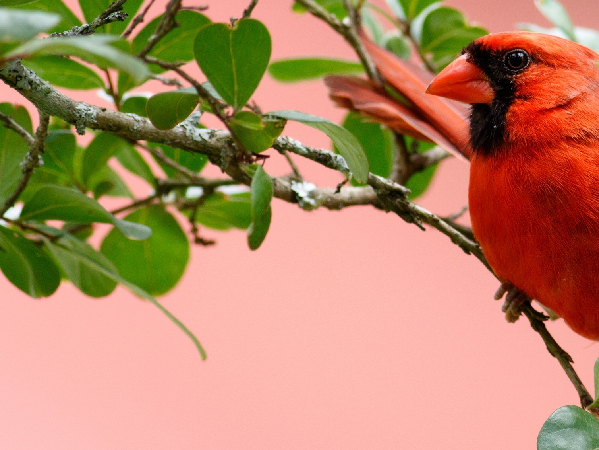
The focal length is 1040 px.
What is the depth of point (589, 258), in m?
0.27
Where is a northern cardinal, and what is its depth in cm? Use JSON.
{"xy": [557, 184], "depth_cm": 27.7}
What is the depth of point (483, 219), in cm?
28.3
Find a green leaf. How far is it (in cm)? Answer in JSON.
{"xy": [110, 273], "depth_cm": 25.2}
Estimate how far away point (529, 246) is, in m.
0.28
